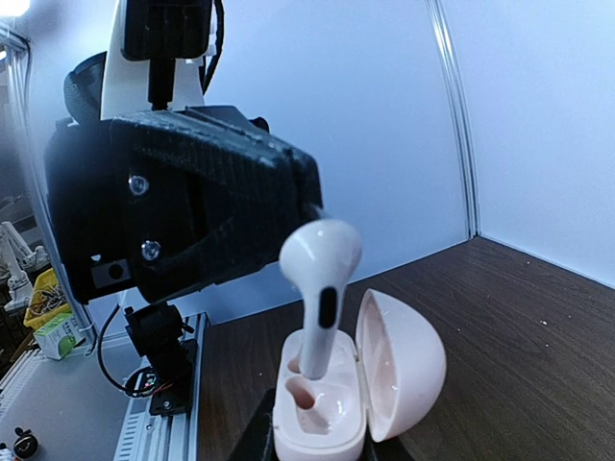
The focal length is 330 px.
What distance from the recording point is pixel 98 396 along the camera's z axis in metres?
0.444

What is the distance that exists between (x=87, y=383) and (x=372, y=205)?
0.726 metres

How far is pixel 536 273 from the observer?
53.9 cm

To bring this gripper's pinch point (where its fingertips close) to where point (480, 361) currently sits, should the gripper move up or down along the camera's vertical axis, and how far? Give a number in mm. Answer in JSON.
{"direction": "down", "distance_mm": 128}

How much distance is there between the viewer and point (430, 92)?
72.2cm

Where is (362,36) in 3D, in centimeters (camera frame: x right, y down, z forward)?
(11.5, -43.8, 64.8)

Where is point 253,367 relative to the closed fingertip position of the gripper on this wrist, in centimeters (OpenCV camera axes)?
(-9.7, 17.1, 39.8)

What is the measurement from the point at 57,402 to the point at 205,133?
26.52 inches

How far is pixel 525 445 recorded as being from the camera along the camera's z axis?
236 mm

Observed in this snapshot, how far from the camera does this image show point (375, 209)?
749mm

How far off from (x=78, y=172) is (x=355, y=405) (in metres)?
0.110

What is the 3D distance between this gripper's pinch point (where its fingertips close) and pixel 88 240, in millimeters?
97

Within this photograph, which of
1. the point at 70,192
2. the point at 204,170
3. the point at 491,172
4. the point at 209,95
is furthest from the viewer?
the point at 491,172

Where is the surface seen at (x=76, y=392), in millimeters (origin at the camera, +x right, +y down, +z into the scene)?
(-450, 313, 453)

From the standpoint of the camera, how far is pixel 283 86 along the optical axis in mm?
634

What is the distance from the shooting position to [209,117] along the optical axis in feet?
0.290

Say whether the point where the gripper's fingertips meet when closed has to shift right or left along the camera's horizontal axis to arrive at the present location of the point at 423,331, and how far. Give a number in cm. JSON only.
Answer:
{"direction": "right", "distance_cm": 2.4}

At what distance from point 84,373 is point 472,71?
43.52 inches

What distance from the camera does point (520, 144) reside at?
591 millimetres

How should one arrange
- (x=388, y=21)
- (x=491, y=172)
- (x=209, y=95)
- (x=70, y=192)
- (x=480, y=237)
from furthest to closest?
(x=480, y=237) → (x=491, y=172) → (x=388, y=21) → (x=209, y=95) → (x=70, y=192)

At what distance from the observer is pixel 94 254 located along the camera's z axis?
10.3 cm

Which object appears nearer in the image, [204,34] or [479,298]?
[204,34]

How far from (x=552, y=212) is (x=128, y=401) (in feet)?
2.868

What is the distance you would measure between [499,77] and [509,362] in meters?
0.579

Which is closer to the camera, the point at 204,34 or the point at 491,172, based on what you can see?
the point at 204,34

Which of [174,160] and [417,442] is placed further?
[417,442]

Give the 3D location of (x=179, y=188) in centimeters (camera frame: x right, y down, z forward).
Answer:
(-4.1, -1.2, 9.5)
